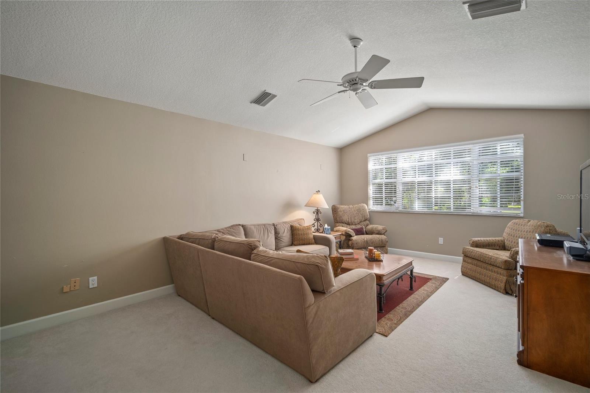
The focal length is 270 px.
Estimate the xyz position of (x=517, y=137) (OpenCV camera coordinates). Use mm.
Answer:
(3589, -956, 4324)

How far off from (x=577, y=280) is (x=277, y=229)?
11.7 feet

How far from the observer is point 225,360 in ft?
6.95

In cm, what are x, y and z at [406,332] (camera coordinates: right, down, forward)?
(105, 128, 251)

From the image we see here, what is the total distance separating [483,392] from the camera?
175 centimetres

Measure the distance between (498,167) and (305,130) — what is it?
11.1ft

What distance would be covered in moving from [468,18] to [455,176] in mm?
3366

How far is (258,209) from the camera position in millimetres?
4734

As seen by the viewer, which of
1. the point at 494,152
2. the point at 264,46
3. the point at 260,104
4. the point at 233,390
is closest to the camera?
the point at 233,390

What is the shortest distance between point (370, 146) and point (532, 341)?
471cm

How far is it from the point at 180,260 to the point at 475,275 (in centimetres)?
405

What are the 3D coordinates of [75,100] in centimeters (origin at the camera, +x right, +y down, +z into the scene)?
(-239, -104, 291)

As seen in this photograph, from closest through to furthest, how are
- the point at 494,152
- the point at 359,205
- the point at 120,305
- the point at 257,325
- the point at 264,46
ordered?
the point at 257,325, the point at 264,46, the point at 120,305, the point at 494,152, the point at 359,205

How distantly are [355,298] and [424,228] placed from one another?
3827mm

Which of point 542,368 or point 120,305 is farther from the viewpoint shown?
point 120,305

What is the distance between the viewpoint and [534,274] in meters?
1.90

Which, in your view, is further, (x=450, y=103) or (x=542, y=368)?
(x=450, y=103)

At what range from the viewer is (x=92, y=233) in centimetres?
300

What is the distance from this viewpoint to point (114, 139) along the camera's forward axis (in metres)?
3.17

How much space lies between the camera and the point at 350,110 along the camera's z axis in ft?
14.8

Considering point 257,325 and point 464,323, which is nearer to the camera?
point 257,325

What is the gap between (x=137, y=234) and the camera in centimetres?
333

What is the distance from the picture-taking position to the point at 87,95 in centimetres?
299
